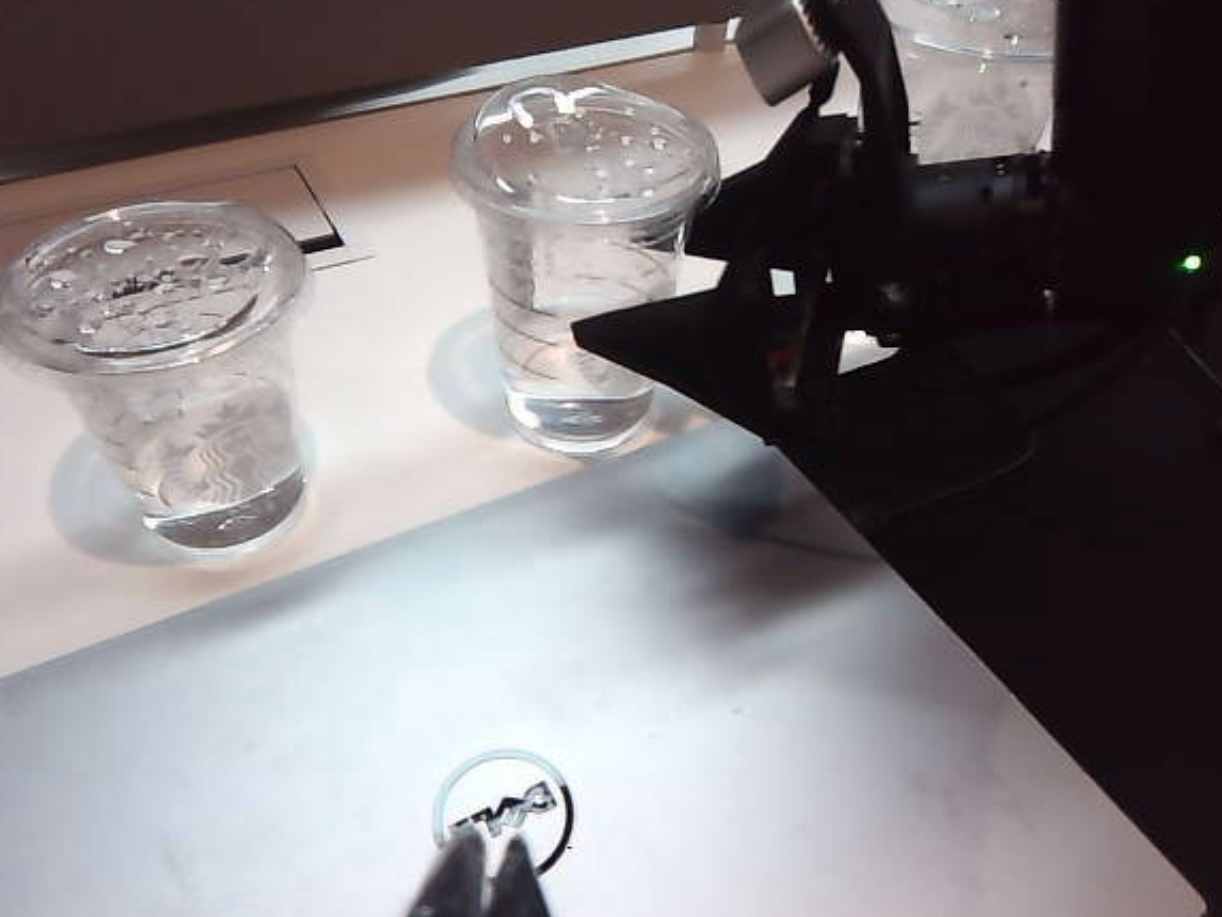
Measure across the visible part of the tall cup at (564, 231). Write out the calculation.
True span ≈ 13.5 cm
Opposite edges: (510, 414), (609, 85)
Apparent span = √((609 - 510)² + (414 - 85)²) = 344 px
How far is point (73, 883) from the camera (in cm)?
26.6
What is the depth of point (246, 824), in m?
0.278
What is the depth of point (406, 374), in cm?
44.7
